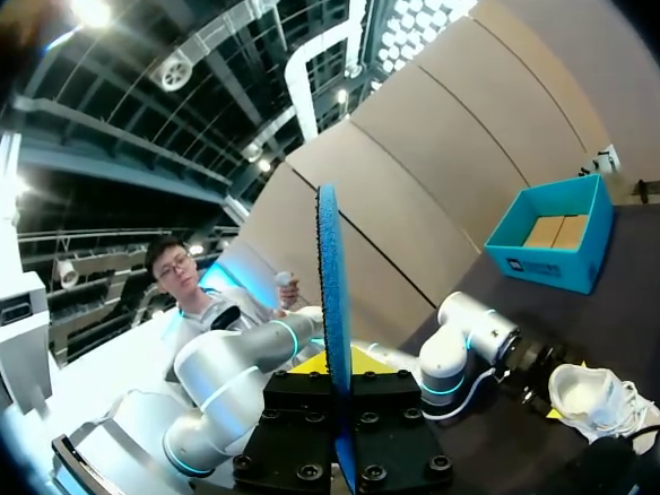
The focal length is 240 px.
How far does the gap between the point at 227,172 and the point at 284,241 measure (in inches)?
232.41

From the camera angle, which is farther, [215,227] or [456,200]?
[215,227]

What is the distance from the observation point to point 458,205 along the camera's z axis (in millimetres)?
1754

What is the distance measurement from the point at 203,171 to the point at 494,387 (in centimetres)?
714.8

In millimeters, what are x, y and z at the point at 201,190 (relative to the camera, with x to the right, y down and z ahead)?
(-3623, -1642, 5905)

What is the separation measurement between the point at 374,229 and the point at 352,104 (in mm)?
5361

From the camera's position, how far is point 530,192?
0.601 meters

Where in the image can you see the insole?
[333,276]

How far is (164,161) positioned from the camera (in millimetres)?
4538

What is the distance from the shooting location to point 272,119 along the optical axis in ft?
18.233

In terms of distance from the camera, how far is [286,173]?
5.283 ft

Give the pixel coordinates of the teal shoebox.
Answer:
[553,248]

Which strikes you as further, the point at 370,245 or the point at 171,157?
the point at 171,157

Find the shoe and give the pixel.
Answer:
(599, 397)

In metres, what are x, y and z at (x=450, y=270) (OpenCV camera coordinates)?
(0.951, 0.176, 1.712)

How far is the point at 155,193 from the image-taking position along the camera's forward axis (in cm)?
451.1

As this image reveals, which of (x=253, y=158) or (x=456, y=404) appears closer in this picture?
(x=456, y=404)

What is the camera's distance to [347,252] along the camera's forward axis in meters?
1.655

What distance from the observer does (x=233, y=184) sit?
6.726 m

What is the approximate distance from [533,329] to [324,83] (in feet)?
22.535
